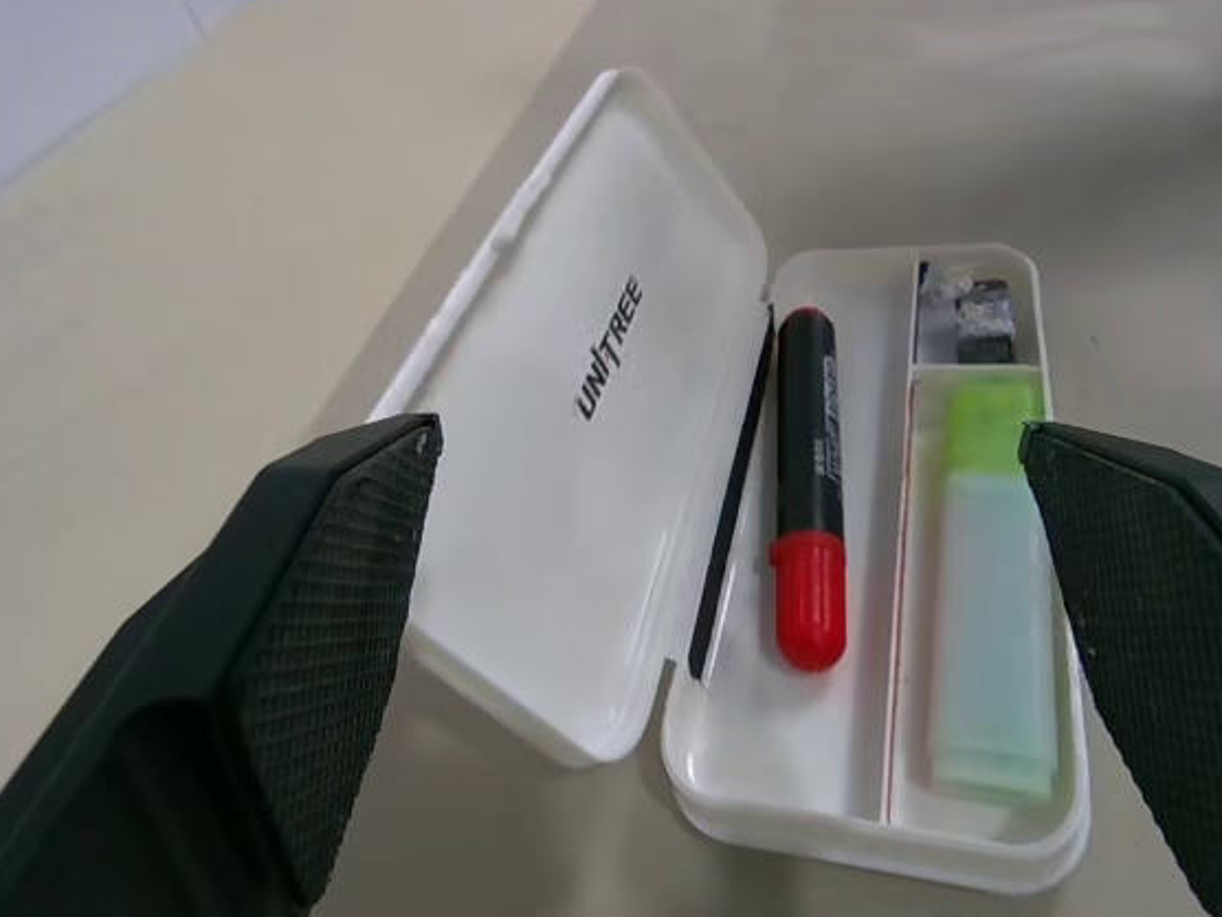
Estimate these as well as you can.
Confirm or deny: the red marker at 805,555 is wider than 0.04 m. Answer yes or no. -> no
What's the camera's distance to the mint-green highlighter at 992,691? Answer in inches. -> about 7.6 in
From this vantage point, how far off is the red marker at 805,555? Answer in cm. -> about 21.7 cm
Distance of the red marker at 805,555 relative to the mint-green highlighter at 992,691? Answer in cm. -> about 5.3 cm
